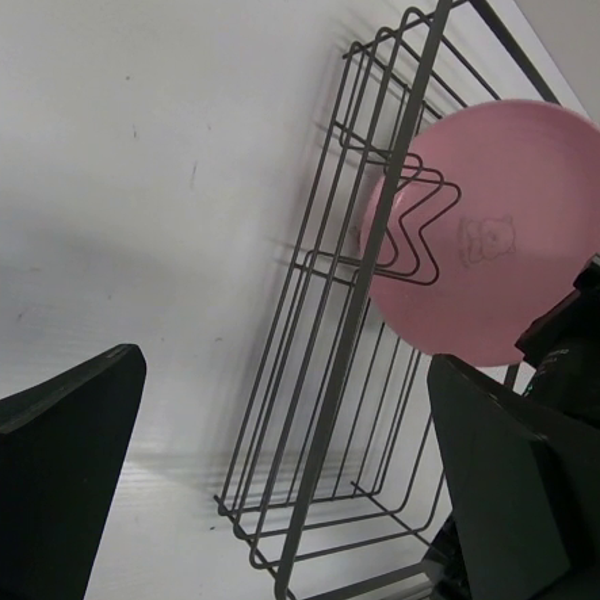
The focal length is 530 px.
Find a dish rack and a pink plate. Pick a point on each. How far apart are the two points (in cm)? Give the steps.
Dish rack: at (336, 495), depth ≈ 51.5 cm
Pink plate: at (550, 199), depth ≈ 38.2 cm
Gap in the image plane ≈ 30.0 cm
Depth gap = 51.5 - 38.2 = 13.3 cm
Total distance = √(gap in the image plane² + depth gap²) = √(30.0² + 13.3²) = 32.8 cm
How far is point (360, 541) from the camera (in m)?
0.57
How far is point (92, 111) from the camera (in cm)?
29.0
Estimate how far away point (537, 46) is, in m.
0.62
